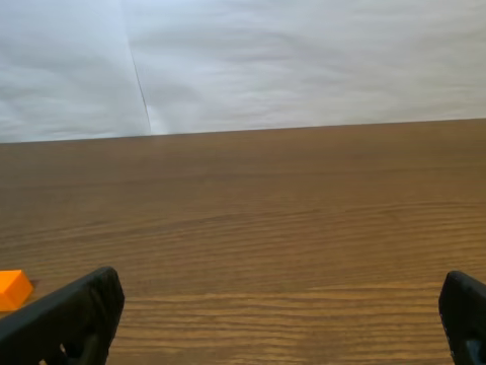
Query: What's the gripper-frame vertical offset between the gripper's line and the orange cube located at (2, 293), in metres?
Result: You need 0.152m down.
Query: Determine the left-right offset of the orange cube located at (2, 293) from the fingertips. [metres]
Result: I'd say 0.252m left.
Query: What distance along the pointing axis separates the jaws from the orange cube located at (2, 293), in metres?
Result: 0.137m from the fingertips.
